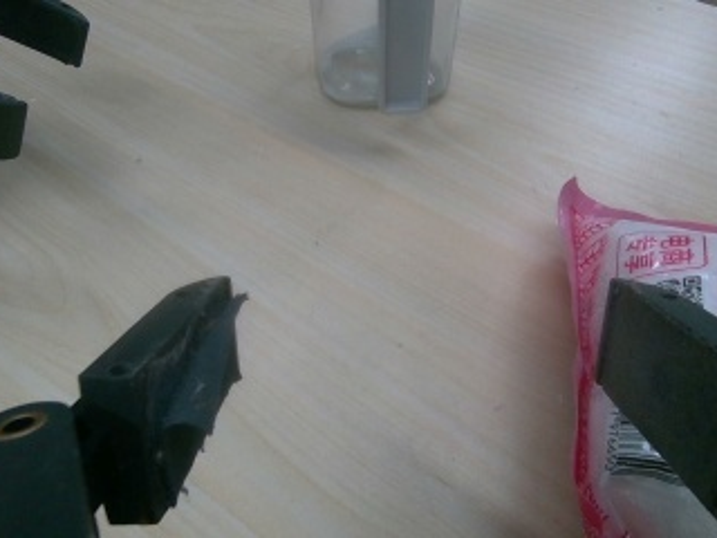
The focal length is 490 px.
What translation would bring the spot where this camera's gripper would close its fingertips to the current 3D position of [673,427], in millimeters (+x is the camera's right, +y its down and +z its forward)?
(38, 18, -37)

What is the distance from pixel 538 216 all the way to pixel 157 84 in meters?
0.22

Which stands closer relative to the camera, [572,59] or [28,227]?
[28,227]

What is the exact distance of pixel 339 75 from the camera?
259 mm

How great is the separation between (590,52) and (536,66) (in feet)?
0.14

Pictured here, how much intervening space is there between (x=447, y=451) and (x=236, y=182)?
5.95 inches

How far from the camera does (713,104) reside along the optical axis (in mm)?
266

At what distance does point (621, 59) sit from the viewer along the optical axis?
29.7 cm

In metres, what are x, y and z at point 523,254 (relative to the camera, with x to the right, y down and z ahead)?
(0.068, -0.006, 0.199)

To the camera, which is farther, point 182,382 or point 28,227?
point 28,227

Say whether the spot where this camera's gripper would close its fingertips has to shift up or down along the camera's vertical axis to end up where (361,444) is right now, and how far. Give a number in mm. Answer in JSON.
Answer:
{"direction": "down", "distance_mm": 48}

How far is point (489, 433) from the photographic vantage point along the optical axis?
15.3 cm

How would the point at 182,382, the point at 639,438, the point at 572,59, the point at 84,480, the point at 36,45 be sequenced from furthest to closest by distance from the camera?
1. the point at 572,59
2. the point at 36,45
3. the point at 639,438
4. the point at 182,382
5. the point at 84,480

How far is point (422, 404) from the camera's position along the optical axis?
6.30 inches

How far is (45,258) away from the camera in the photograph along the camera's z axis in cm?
20.2

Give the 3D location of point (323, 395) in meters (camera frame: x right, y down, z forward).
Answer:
(-0.011, 0.042, 0.163)

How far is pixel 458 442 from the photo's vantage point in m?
0.15

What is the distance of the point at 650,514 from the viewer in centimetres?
10.4

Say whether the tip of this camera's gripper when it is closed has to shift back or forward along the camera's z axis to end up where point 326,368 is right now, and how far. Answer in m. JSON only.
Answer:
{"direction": "forward", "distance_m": 0.057}

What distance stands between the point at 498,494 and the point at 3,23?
0.27 metres

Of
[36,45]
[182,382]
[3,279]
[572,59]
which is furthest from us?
[572,59]

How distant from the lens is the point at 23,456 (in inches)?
2.15

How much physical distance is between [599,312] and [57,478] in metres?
0.14

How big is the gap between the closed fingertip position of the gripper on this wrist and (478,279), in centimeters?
8.7

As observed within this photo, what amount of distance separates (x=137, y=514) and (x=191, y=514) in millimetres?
85

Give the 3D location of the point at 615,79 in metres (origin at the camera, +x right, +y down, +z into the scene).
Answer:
(0.152, -0.112, 0.282)

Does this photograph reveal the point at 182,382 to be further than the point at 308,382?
No
